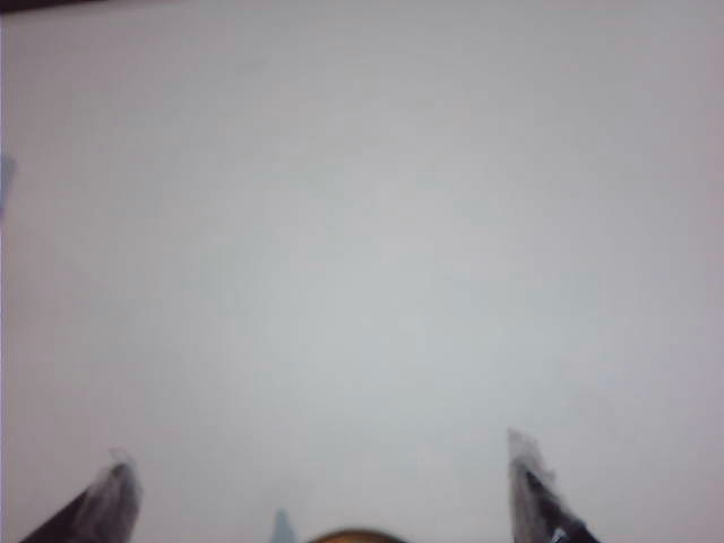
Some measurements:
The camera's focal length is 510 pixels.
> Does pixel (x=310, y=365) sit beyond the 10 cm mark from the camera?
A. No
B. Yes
B. Yes
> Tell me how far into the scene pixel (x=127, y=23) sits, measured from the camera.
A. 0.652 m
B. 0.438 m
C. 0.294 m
B. 0.438 m
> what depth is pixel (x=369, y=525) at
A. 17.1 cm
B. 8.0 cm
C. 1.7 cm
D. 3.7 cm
A. 17.1 cm
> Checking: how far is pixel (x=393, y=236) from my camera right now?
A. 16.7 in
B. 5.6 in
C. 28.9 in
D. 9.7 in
D. 9.7 in
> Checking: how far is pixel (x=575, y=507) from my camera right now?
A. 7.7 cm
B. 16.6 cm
B. 16.6 cm
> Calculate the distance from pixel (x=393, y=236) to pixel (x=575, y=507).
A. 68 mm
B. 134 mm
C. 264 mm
B. 134 mm
